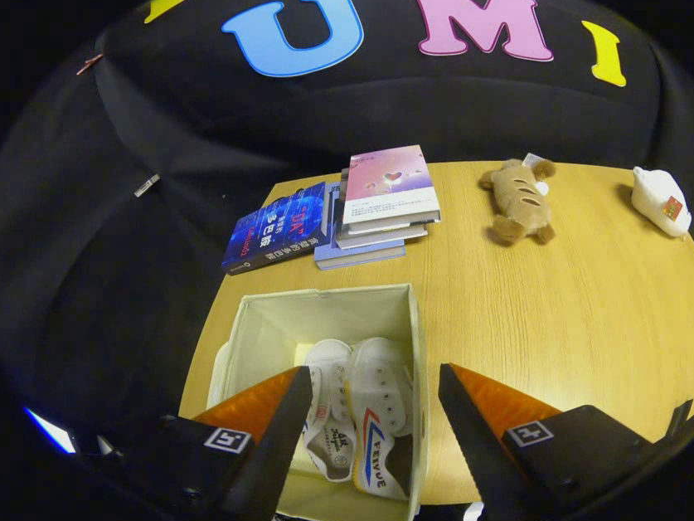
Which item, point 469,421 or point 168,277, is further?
point 168,277

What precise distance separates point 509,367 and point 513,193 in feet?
1.088

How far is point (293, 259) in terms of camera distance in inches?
21.04

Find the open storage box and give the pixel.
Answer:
(418, 346)

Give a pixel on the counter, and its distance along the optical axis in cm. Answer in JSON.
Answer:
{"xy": [584, 304], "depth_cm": 28.9}

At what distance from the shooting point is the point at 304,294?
262mm

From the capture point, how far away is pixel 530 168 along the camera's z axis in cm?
43.3

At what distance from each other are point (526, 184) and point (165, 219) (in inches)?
40.55

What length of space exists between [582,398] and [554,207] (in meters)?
0.409

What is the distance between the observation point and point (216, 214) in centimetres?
89.8

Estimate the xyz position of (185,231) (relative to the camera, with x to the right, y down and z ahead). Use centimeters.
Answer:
(-58.0, -11.8, 84.6)

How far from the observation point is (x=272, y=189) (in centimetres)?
78.9

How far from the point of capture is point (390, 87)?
50.5 cm

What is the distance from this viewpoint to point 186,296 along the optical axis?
822 mm

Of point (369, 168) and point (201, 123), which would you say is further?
point (201, 123)

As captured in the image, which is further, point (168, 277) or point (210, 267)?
point (210, 267)

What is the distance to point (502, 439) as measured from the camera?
0.062 metres

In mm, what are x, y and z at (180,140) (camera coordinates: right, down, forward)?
(-545, -436, 668)

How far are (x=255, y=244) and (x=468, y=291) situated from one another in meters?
0.408
